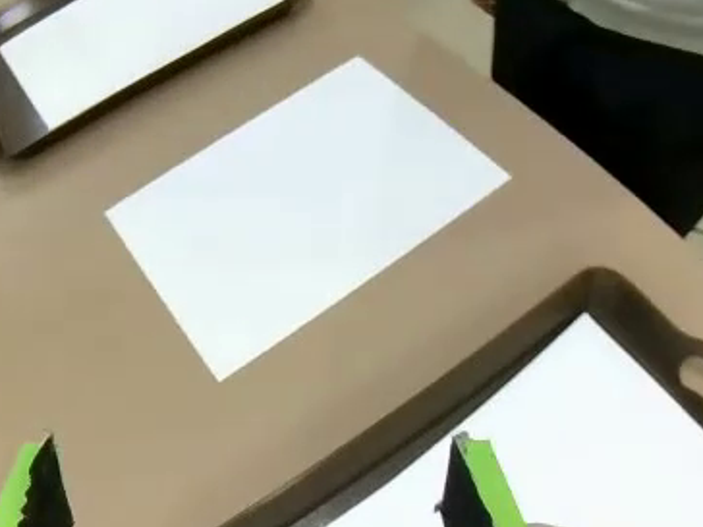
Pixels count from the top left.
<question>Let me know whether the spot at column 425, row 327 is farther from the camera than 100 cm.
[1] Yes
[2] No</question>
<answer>2</answer>
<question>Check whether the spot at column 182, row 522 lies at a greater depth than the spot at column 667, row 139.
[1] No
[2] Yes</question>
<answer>1</answer>
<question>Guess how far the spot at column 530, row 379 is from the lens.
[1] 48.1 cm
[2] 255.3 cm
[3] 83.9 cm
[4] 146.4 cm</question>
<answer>1</answer>
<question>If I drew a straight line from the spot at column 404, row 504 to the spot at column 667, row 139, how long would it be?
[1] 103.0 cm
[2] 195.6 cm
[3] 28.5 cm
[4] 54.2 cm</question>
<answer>4</answer>
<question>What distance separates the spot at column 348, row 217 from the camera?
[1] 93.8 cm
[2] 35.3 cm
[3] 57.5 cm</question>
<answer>3</answer>
